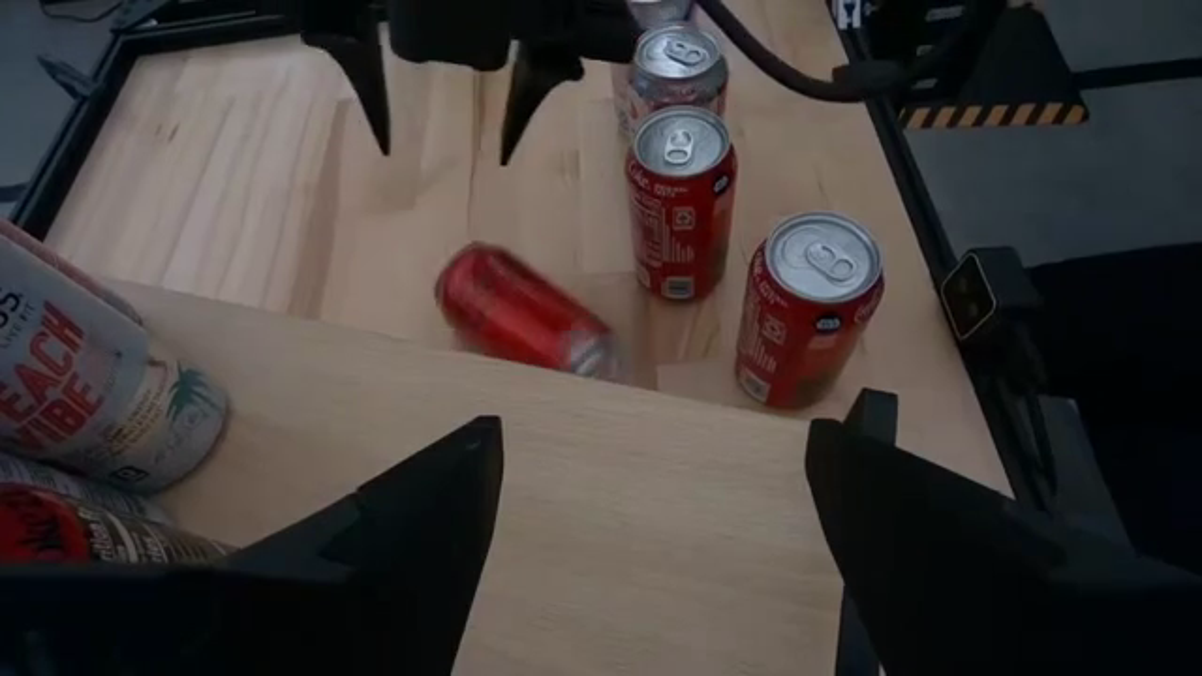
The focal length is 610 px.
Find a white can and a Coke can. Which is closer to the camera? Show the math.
White can: at (109, 410), depth ≈ 20.3 cm
Coke can: at (678, 66), depth ≈ 36.8 cm
Comparison: 20.3 < 36.8
Answer: white can
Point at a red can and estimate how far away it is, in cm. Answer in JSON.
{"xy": [519, 320], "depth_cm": 36.6}
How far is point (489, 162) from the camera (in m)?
0.519
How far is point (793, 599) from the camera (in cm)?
20.3
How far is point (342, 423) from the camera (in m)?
0.252
